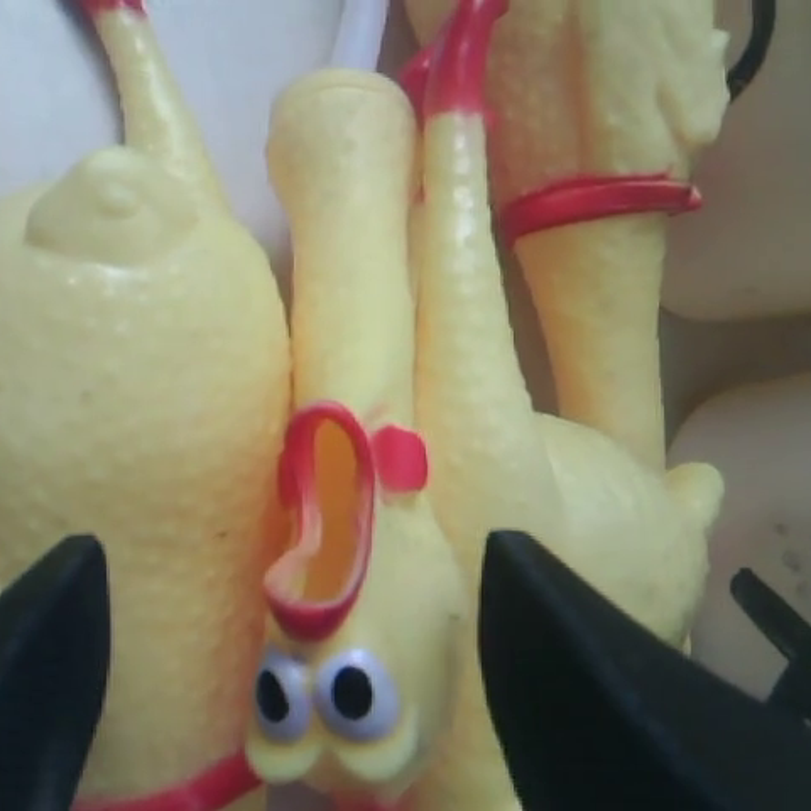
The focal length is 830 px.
Input: Would tapping the whole rubber chicken @ 80,333 from the left move it closer to the middle of the image?
Output: yes
Input: Someone sees this photo directly on a screen. Which half, right or left, should they look at to find the whole long-necked chicken @ 90,370?
Output: left
Input: Which vertical line of a 3x3 composition grid lies farther from the whole rubber chicken @ 80,333: left or right?
Output: right
Input: Which side should I shove the whole long-necked chicken @ 90,370 from, right or left, so it slides out of the frame across the closer side edge?
Output: right
